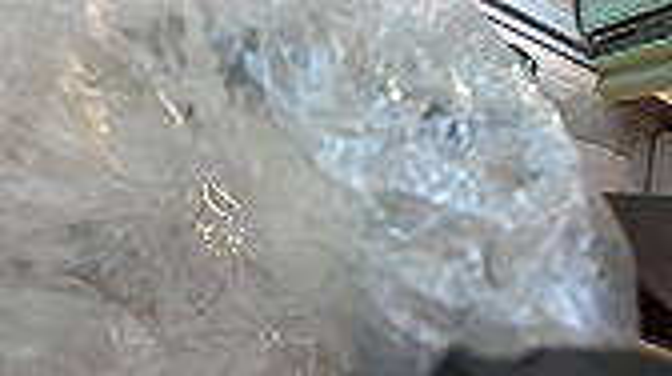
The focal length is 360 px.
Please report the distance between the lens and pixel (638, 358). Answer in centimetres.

5.9 cm

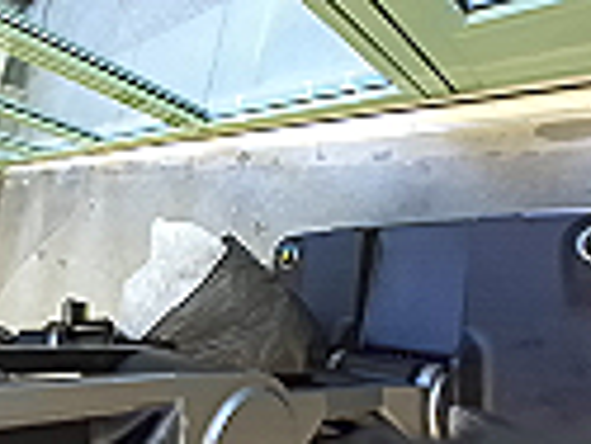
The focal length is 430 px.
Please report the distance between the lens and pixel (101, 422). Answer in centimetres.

25.4 cm

